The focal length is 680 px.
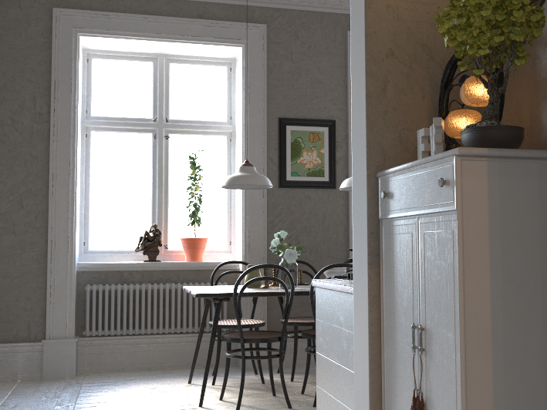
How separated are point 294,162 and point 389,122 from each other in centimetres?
342

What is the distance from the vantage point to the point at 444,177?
1.99 m

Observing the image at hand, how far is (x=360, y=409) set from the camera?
8.48 ft

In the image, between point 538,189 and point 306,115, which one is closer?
point 538,189

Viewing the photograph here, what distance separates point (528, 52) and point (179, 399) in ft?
10.9

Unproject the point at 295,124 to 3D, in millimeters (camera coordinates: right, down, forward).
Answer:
(191, -709, 5998)

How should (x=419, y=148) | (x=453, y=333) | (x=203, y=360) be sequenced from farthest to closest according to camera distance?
(x=203, y=360)
(x=419, y=148)
(x=453, y=333)

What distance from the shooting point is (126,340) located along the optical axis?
18.9ft

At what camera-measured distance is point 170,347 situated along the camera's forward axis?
585 cm

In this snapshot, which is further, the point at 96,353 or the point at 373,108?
the point at 96,353

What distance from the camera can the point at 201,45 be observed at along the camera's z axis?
5.90 meters

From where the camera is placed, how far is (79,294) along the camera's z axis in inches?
227

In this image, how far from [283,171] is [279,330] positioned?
1.37m

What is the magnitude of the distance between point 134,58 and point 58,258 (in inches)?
75.2

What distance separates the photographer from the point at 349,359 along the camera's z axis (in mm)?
2882

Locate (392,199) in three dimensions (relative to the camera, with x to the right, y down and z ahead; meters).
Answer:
(0.42, -0.02, 2.40)

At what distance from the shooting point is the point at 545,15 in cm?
221

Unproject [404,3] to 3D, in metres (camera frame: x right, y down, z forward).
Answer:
(0.51, -0.78, 2.62)

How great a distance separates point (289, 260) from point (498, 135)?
9.24ft

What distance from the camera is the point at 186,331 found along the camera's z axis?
19.2 feet

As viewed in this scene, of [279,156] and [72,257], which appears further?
[279,156]

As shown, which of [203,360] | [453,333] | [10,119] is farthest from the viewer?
[203,360]

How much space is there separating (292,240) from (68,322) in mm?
1947
